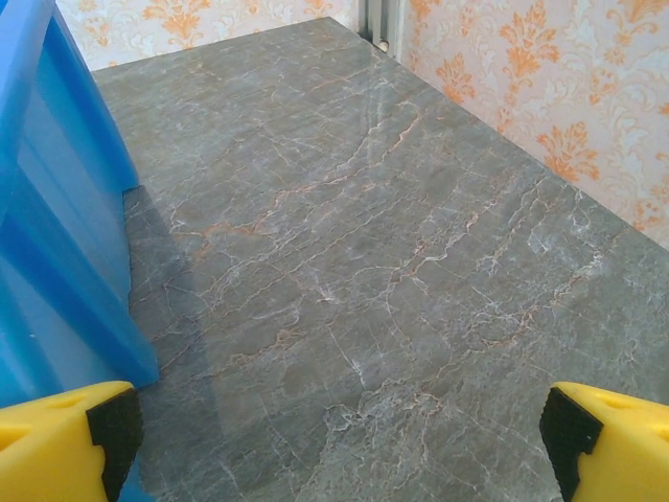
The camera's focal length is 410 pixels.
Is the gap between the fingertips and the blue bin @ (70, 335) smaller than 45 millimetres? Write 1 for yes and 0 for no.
0
